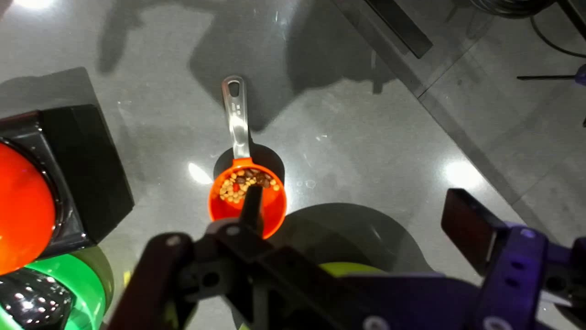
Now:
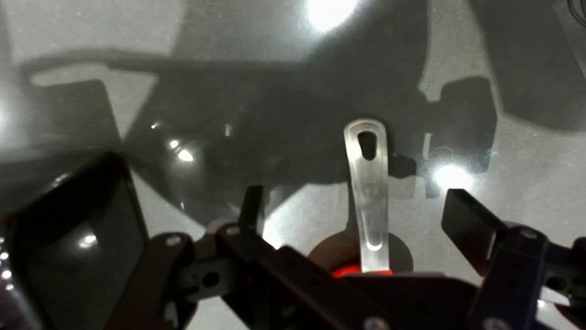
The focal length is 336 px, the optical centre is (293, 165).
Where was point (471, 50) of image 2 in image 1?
[287, 29]
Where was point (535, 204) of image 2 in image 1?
[354, 121]
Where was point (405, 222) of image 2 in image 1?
[271, 138]
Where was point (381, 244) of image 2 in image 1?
[243, 143]
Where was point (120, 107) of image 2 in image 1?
[94, 81]
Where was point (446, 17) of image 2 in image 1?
[268, 13]
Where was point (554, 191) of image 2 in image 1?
[364, 111]
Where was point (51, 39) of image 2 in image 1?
[55, 47]
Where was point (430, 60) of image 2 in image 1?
[264, 37]
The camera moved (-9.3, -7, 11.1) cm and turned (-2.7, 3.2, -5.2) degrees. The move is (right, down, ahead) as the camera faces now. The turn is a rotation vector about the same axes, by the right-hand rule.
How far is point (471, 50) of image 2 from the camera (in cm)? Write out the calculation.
Same point in image 1: (287, 29)
Lens distortion: small
Without the rotation = (287, 29) rotated by (2.7, -3.2, 5.2) degrees = (281, 9)
Disparity in x = 281 - 471 = -190 px
Pixels from centre = 281 - 293 = -12 px
Depth = (focal length * move right - pixels from centre * move ahead) / disparity = (336 * (-9.3) - (-12) * 11.1) / (-190) = (-3124.8 - (-133.2)) / (-190) = -2991.6 / (-190) = 15.7 cm
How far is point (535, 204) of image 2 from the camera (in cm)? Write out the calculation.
Same point in image 1: (354, 121)
Lens distortion: small
Without the rotation = (354, 121) rotated by (2.7, -3.2, 5.2) degrees = (340, 110)
Disparity in x = 340 - 535 = -195 px
Pixels from centre = 340 - 293 = 47 px
Depth = (focal length * move right - pixels from centre * move ahead) / disparity = (336 * (-9.3) - 47 * 11.1) / (-195) = (-3124.8 - 521.7) / (-195) = -3646.5 / (-195) = 18.7 cm
